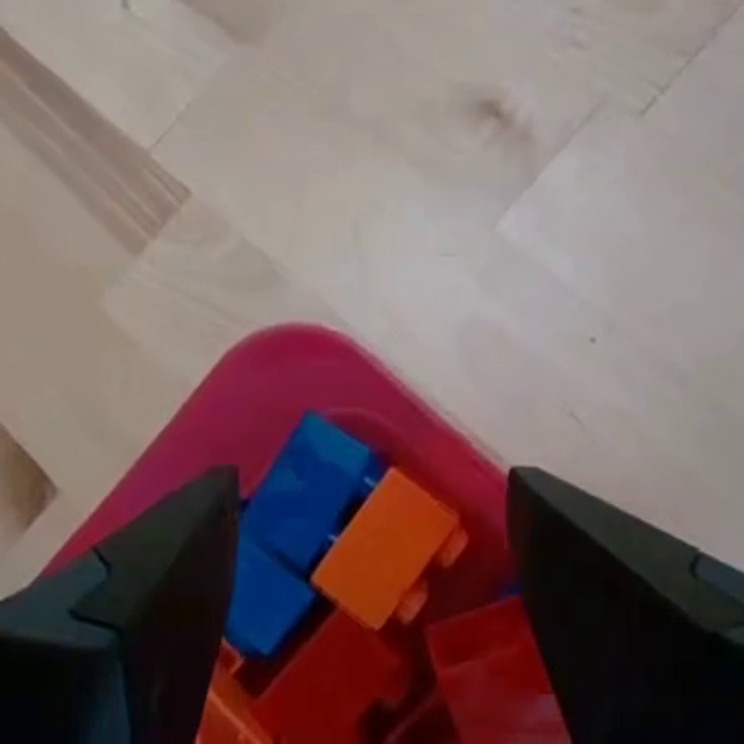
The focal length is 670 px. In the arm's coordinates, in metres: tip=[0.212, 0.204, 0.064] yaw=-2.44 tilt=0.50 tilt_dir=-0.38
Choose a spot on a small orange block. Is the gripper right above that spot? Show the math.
Small orange block: pixel (399, 534)
Spot straight below the gripper: (400, 473)
Offset right in the image ~ 0.000 m
Offset up in the image ~ -0.013 m
Image right, in the arm's axes = (cos(yaw), sin(yaw)) = (cos(-2.44), sin(-2.44)) = (-0.764, -0.645)
Image up, in the arm's axes = (-sin(yaw), cos(yaw)) = (0.645, -0.764)
Move = offset right * image right + offset up * image up = 0.000 * (-0.764, -0.645) + (-0.013) * (0.645, -0.764) = (-0.008, 0.010) m
Target = tip + move = (0.212, 0.204) + (-0.008, 0.010) = (0.204, 0.214) m
Length of the move = sqrt((-0.008)**2 + 0.010**2) = 0.013 m
Lined up (within 0.02 m)? 0.013 < 0.02, so yes
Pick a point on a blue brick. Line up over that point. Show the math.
Blue brick: pixel (321, 476)
Spot straight below the gripper: (400, 473)
Offset right in the image ~ -0.017 m
Offset up in the image ~ -0.001 m
Image right, in the arm's axes = (cos(yaw), sin(yaw)) = (cos(-2.44), sin(-2.44)) = (-0.764, -0.645)
Image up, in the arm's axes = (-sin(yaw), cos(yaw)) = (0.645, -0.764)
Move = offset right * image right + offset up * image up = -0.017 * (-0.764, -0.645) + (-0.001) * (0.645, -0.764) = (0.012, 0.012) m
Target = tip + move = (0.212, 0.204) + (0.012, 0.012) = (0.224, 0.216) m
Length of the move = sqrt(0.012**2 + 0.012**2) = 0.017 m
Lined up to begin with (within 0.02 m)? 0.017 < 0.02, so yes
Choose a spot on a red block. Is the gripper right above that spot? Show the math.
Red block: pixel (344, 674)
Spot straight below the gripper: (400, 473)
Offset right in the image ~ -0.013 m
Offset up in the image ~ -0.045 m
Image right, in the arm's axes = (cos(yaw), sin(yaw)) = (cos(-2.44), sin(-2.44)) = (-0.764, -0.645)
Image up, in the arm's axes = (-sin(yaw), cos(yaw)) = (0.645, -0.764)
Move = offset right * image right + offset up * image up = -0.013 * (-0.764, -0.645) + (-0.045) * (0.645, -0.764) = (-0.019, 0.043) m
Target = tip + move = (0.212, 0.204) + (-0.019, 0.043) = (0.193, 0.247) m
Length of the move = sqrt((-0.019)**2 + 0.043**2) = 0.047 m
Lined up (within 0.02 m)? 0.047 >= 0.02, so no
